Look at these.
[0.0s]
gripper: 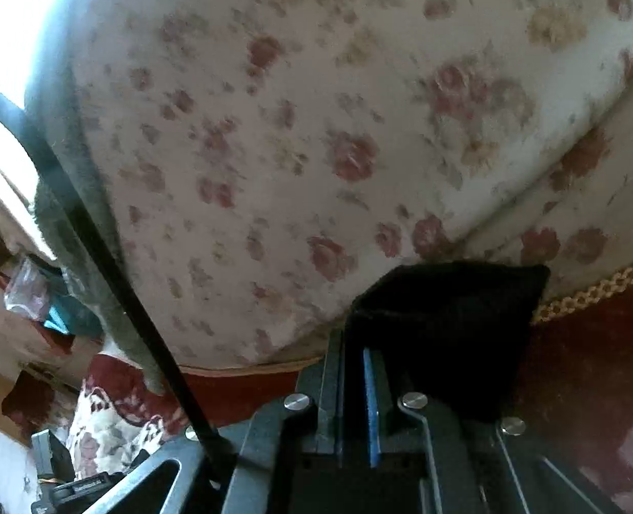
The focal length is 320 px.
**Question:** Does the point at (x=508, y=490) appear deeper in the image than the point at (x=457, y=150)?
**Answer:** No

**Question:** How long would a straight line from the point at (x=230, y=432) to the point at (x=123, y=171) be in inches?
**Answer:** ~13.4 in

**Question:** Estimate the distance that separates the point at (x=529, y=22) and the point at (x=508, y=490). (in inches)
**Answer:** approx 6.5 in

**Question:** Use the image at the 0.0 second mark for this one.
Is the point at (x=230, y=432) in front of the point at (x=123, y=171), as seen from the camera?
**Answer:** Yes

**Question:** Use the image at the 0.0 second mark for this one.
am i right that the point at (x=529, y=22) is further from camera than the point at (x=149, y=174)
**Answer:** No

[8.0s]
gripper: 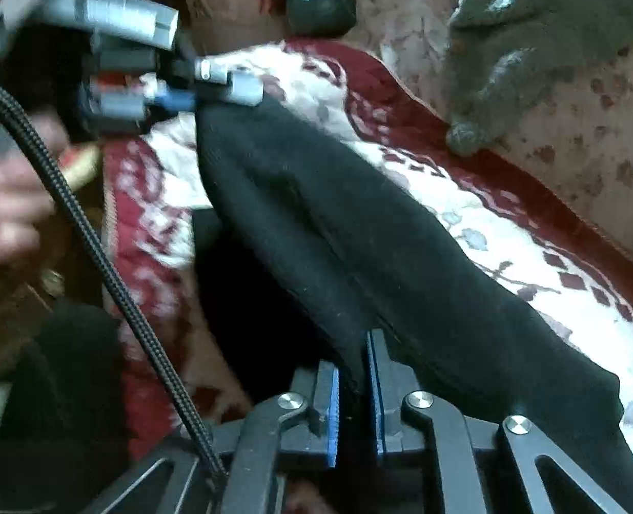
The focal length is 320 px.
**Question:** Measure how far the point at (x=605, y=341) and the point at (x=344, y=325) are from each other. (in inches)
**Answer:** ~8.2 in

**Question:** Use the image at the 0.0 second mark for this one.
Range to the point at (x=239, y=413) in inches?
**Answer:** The depth is 12.4 in.

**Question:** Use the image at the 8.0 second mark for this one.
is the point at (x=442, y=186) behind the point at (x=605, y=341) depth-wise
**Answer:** Yes

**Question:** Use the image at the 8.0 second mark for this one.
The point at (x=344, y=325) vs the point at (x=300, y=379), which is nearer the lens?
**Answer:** That would be the point at (x=300, y=379).

